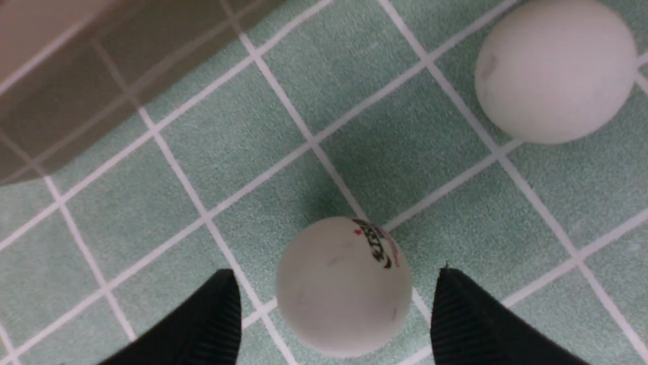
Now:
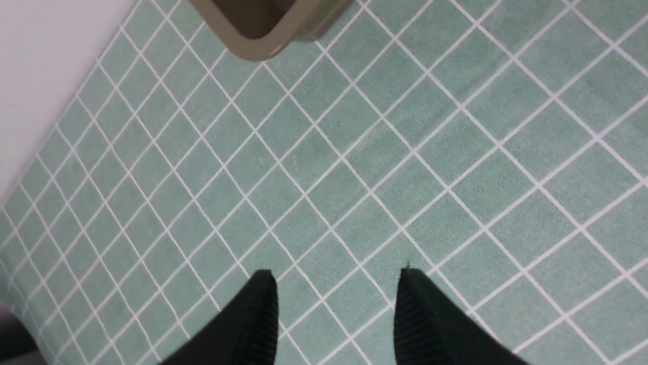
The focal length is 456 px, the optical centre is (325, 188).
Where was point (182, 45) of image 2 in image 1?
out of view
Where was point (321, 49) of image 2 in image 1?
[51, 198]
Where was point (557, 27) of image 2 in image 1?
[540, 295]
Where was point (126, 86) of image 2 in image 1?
out of view
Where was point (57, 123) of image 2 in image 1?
out of view
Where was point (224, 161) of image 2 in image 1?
out of view
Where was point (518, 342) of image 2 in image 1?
out of view
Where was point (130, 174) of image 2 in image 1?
out of view
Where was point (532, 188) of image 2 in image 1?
out of view
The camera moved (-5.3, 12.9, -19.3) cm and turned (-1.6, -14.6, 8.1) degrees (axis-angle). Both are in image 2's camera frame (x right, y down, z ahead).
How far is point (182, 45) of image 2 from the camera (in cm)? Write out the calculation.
Match in image 1: out of view, so can't triangulate
Estimated depth ≈ 45.6 cm
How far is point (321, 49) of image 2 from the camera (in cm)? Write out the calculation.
Match in image 1: (51, 198)
Lens distortion: small
Without the rotation = (51, 198) rotated by (1.6, 14.6, -8.1) degrees = (193, 212)
Disparity in y = 212 - 49 = 163 px
Pixels from centre = 212 - 188 = 24 px
Depth = (focal length × move down - pixels from centre × move ahead) / disparity = (456 × 12.9 - 24 × (-19.3)) / 163 = (5882.4 - (-463.2)) / 163 = 6345.6 / 163 = 38.9 cm
